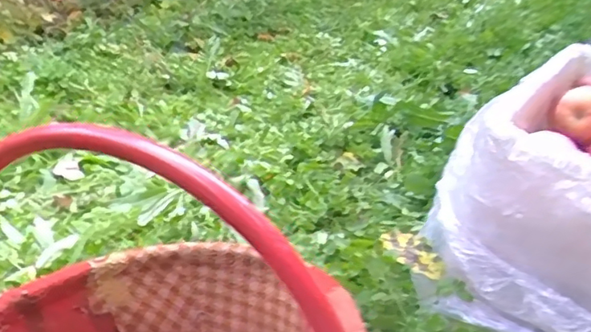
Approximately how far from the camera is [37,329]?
0.561 m

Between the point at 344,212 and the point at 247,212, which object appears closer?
the point at 247,212

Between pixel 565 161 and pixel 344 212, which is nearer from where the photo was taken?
pixel 565 161

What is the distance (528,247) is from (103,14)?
7.685 ft

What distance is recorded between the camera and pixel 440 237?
2.262 ft

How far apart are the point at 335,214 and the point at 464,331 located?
431mm

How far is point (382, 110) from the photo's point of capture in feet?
4.649

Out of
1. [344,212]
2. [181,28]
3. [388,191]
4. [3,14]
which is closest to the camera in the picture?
[344,212]

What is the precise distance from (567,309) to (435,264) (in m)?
0.150

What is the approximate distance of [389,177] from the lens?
1215 mm

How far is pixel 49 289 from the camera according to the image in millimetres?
571

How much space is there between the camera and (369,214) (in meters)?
1.056

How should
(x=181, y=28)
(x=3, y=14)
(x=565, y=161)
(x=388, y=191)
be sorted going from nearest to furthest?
(x=565, y=161)
(x=388, y=191)
(x=3, y=14)
(x=181, y=28)

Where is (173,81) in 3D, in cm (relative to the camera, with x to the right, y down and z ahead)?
(-36.7, -25.3, 170.7)

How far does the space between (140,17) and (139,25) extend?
0.079 meters

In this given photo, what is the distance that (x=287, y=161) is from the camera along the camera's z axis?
119.3 cm

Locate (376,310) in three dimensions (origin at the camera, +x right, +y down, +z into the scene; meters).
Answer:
(0.098, 0.175, 0.708)

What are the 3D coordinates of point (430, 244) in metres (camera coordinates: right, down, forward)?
(0.162, 0.095, 0.704)

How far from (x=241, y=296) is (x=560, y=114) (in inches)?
19.35

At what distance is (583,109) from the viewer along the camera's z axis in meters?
0.757

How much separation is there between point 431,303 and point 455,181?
144 millimetres

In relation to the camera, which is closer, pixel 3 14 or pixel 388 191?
pixel 388 191

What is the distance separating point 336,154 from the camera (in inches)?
48.46
